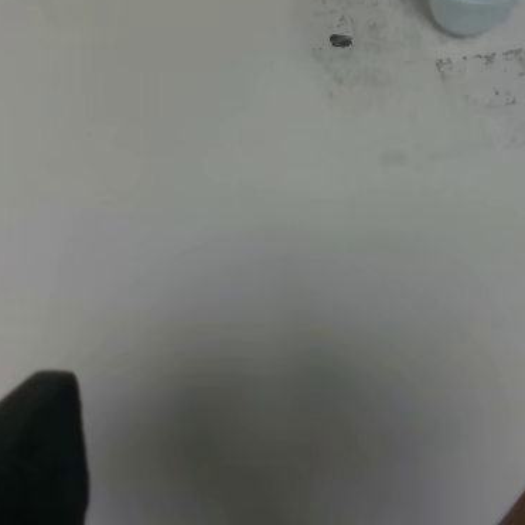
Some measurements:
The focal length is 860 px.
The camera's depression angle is 60 degrees.
